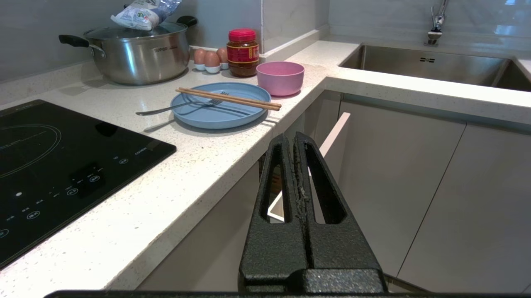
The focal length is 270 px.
**Tell me if the pink bowl would slide into a 9 inches opening without touching the sides. Format: JSON**
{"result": true}

**what is distance of the silver fork to the camera
[inches] Roughly is fine. Format: JSON**
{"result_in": 23}

